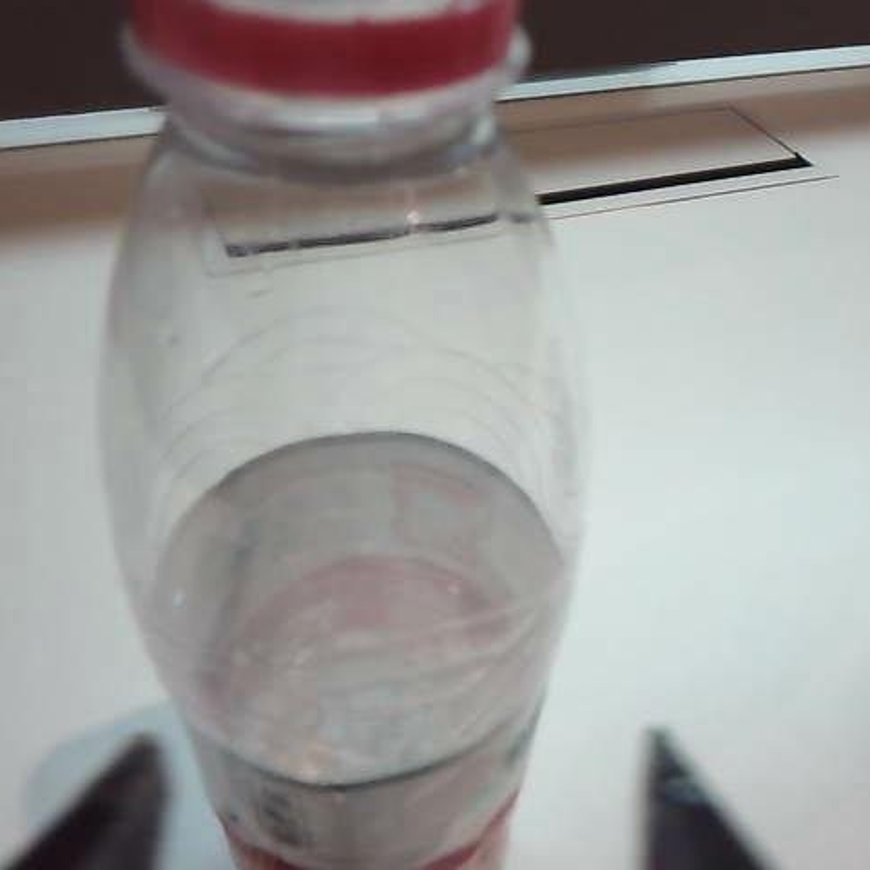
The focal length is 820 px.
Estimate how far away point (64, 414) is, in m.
0.33
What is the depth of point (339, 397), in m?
0.34
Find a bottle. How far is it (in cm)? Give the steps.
Position in the image: (339, 397)
Endpoints: (102, 435), (579, 435)
Size in pixels = 579 - 102 = 477 px
Real size: about 19.1 cm
Distance = focal length * real size / size in pixels = 820 * 19.1 / 477 = 32.8 cm
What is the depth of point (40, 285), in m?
0.39
